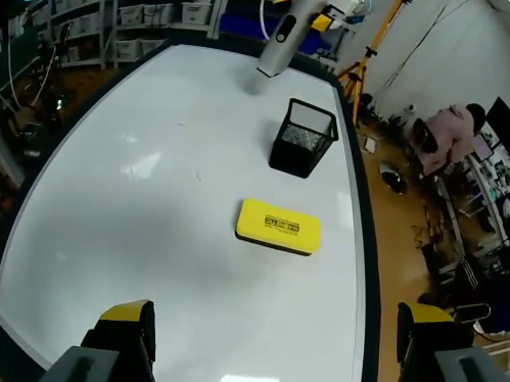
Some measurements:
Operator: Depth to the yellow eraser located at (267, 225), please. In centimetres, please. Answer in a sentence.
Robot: Along the camera's viewing axis, the yellow eraser located at (267, 225) is 26.7 cm out.
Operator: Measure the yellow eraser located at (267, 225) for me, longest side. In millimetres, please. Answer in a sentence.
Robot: The physical length of the yellow eraser located at (267, 225) comes to roughly 109 mm.
